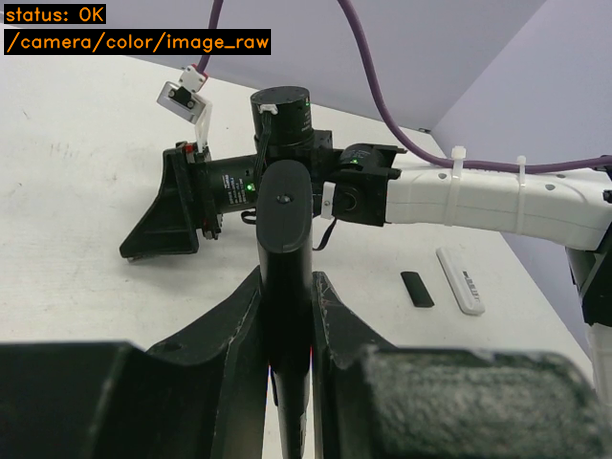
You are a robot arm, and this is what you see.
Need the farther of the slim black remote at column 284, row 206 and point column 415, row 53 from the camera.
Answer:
point column 415, row 53
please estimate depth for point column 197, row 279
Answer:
17.0 inches
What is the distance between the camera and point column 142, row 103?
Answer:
22.3 inches
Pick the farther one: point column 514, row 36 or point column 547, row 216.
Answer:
point column 514, row 36
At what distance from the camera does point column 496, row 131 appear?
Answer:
36.6 inches
